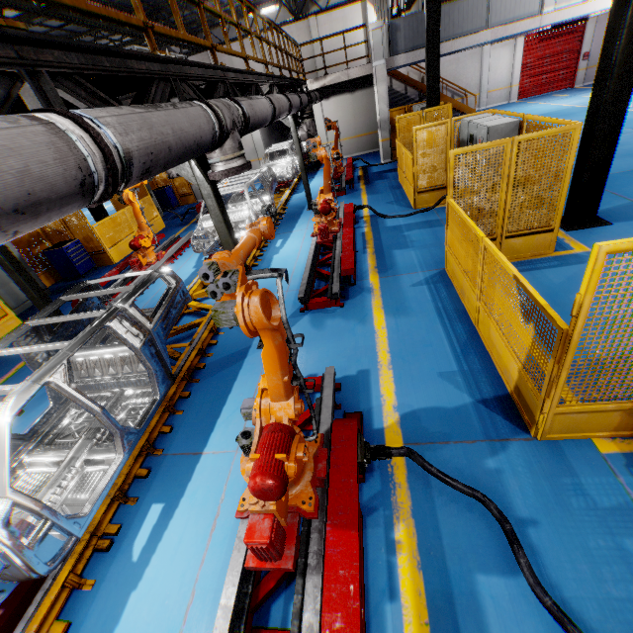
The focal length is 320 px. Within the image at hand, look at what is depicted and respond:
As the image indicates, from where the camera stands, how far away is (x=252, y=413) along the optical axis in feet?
9.83

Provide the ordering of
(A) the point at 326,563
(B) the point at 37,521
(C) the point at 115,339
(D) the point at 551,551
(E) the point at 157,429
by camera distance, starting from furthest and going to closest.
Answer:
1. (C) the point at 115,339
2. (E) the point at 157,429
3. (B) the point at 37,521
4. (D) the point at 551,551
5. (A) the point at 326,563

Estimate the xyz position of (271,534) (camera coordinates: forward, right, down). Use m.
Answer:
(2.53, -0.36, 1.74)

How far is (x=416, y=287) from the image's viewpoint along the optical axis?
6301 mm

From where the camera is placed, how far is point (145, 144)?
221 cm

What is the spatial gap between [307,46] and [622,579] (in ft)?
99.4

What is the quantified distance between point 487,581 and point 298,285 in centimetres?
594

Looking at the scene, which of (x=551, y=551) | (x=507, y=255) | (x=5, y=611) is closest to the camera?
(x=551, y=551)

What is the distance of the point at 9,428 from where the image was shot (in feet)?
9.14

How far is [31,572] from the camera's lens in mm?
2699

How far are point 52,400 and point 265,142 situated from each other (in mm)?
20184

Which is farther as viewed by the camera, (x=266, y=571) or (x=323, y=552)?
(x=266, y=571)

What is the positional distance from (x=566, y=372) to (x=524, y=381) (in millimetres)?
685

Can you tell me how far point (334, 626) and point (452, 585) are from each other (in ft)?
3.70

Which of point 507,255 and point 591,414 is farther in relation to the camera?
point 507,255

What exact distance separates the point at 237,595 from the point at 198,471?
1622 mm

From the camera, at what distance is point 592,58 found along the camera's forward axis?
2228cm

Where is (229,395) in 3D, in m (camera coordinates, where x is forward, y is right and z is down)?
(4.96, -1.36, 1.23)

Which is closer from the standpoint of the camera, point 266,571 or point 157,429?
point 266,571

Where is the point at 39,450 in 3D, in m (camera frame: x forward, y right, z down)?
(4.30, -3.77, 1.82)

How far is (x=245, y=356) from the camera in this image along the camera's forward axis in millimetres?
5672

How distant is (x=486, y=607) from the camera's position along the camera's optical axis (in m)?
2.46

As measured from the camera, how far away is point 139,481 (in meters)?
4.05
